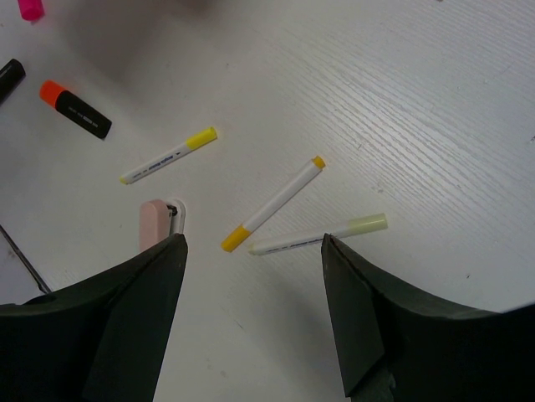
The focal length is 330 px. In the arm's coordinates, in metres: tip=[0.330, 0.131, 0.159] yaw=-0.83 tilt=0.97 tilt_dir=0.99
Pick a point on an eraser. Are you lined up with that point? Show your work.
Eraser: pixel (153, 224)
Going straight down, the gripper lands at: (317, 232)
Error right in the picture ≈ -0.145 m
Error up in the picture ≈ 0.005 m
Picture right, in the arm's axes = (cos(yaw), sin(yaw)) = (cos(-0.83), sin(-0.83)) = (0.675, -0.738)
Picture up, in the arm's axes = (-sin(yaw), cos(yaw)) = (0.738, 0.675)
Move = error right * picture right + error up * picture up = -0.145 * (0.675, -0.738) + 0.005 * (0.738, 0.675) = (-0.094, 0.110) m
Goal = tip + move = (0.330, 0.131) + (-0.094, 0.110) = (0.236, 0.241) m
Distance to move = sqrt((-0.094)^2 + 0.110^2) = 0.145 m
Lined up (within 0.02 m)? 0.145 >= 0.02, so no
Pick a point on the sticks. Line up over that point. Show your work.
Sticks: pixel (273, 203)
Going straight down, the gripper lands at: (317, 232)
Error right in the picture ≈ -0.040 m
Error up in the picture ≈ 0.024 m
Picture right, in the arm's axes = (cos(yaw), sin(yaw)) = (cos(-0.83), sin(-0.83)) = (0.675, -0.738)
Picture up, in the arm's axes = (-sin(yaw), cos(yaw)) = (0.738, 0.675)
Move = error right * picture right + error up * picture up = -0.040 * (0.675, -0.738) + 0.024 * (0.738, 0.675) = (-0.009, 0.046) m
Goal = tip + move = (0.330, 0.131) + (-0.009, 0.046) = (0.321, 0.177) m
Distance to move = sqrt((-0.009)^2 + 0.046^2) = 0.047 m
Lined up already (within 0.02 m)? 0.047 >= 0.02, so no
